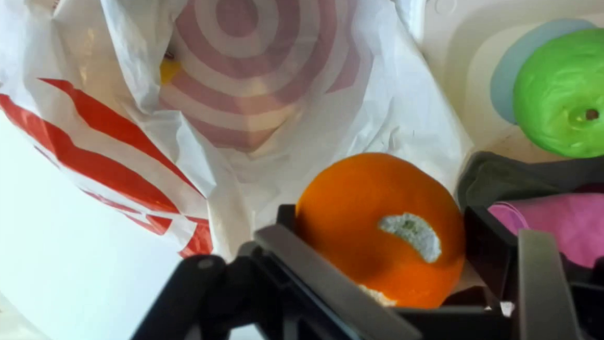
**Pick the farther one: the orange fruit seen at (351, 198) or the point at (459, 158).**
My answer is the point at (459, 158).

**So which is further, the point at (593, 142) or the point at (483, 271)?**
Probably the point at (593, 142).

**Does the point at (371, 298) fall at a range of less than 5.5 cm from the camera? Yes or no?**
No

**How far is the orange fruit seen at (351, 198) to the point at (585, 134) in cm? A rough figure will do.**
Close to 19 cm.

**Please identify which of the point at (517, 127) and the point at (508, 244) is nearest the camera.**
the point at (508, 244)

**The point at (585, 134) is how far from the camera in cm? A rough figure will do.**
The depth is 23 cm.

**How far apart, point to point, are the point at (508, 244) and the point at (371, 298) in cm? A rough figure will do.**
It's about 7 cm.

